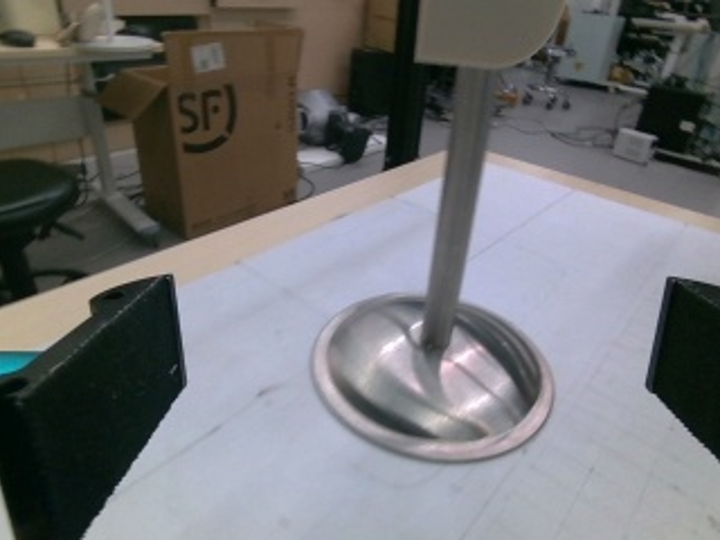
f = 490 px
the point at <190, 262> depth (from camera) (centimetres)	40.3
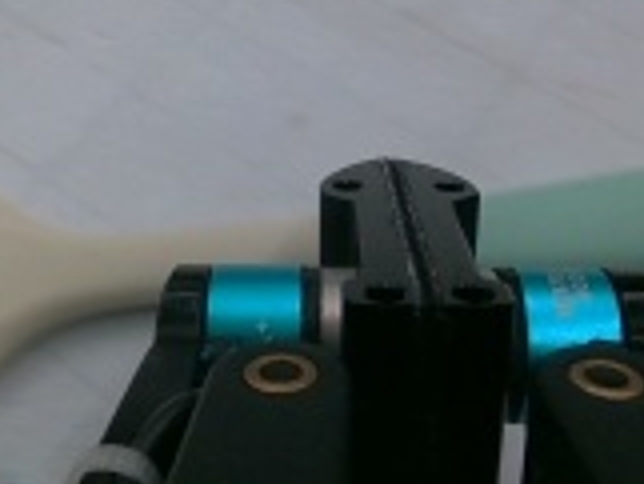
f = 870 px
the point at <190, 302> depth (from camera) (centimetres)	8.0
